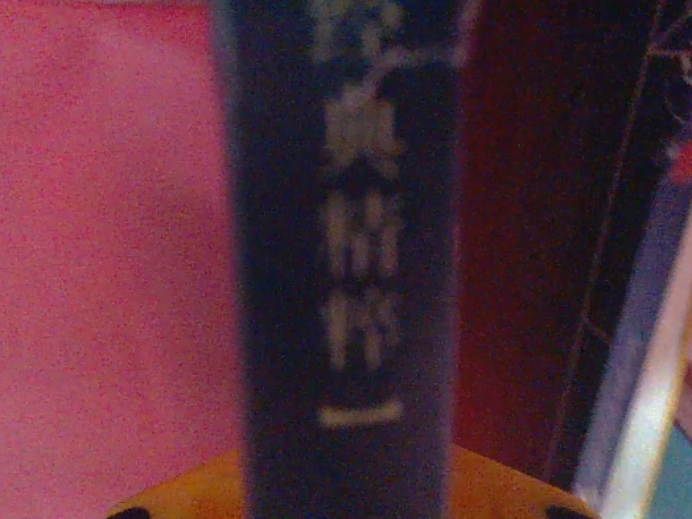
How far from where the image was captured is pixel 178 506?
0.205 feet

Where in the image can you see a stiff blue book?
(341, 202)

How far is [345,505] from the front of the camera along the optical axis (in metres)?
0.05

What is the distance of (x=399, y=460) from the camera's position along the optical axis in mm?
48

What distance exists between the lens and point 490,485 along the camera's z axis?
0.07m
